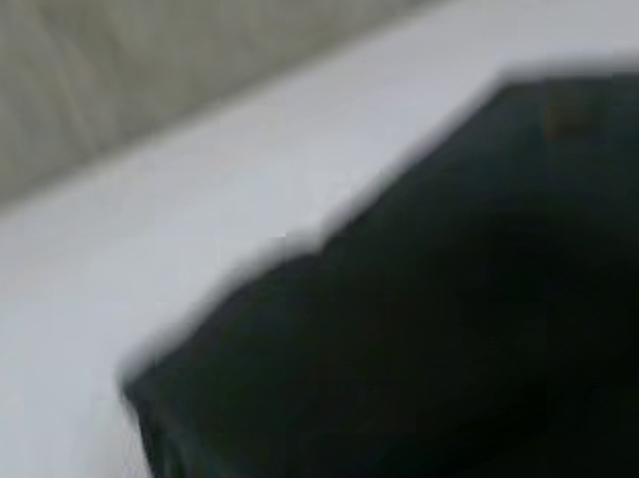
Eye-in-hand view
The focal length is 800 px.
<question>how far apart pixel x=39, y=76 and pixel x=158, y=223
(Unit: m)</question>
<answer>0.197 m</answer>
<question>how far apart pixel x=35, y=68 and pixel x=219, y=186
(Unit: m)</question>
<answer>0.199 m</answer>
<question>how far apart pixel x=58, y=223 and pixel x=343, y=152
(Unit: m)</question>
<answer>0.197 m</answer>
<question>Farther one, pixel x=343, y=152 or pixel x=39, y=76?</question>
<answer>Pixel x=39, y=76</answer>
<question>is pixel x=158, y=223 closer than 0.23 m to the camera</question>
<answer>No</answer>
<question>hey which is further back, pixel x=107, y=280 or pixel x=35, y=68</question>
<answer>Pixel x=35, y=68</answer>
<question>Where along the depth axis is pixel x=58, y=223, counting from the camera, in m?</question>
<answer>0.540 m</answer>
